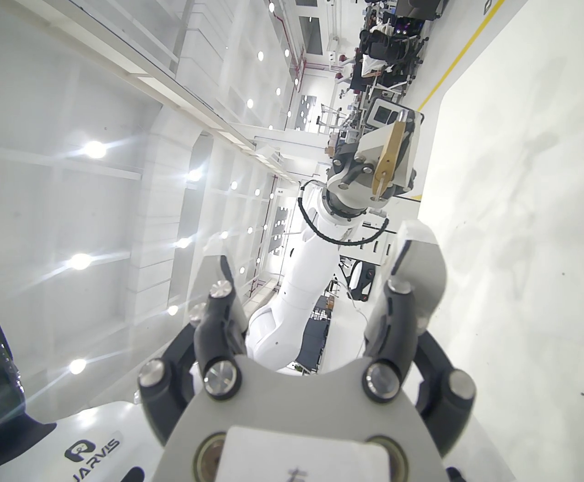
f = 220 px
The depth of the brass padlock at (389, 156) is 8.3 in.
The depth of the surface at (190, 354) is 3.6 in.
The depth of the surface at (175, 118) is 138.8 in.
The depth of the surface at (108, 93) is 108.8 in.
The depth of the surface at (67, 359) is 120.2 in.
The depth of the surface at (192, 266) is 197.6 in.
